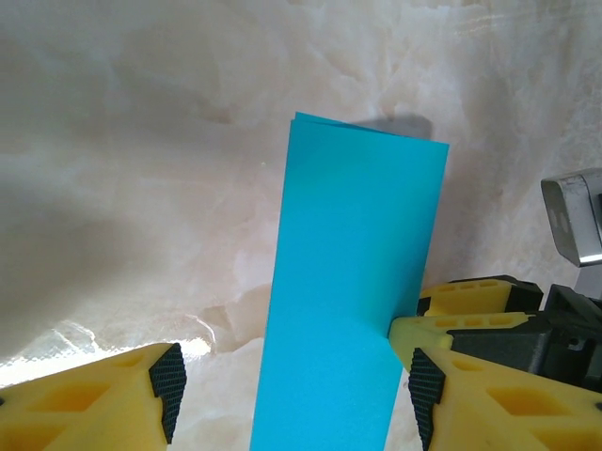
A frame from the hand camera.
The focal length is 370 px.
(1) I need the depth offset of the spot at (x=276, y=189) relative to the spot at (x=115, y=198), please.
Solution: Approximately 3.6 centimeters.
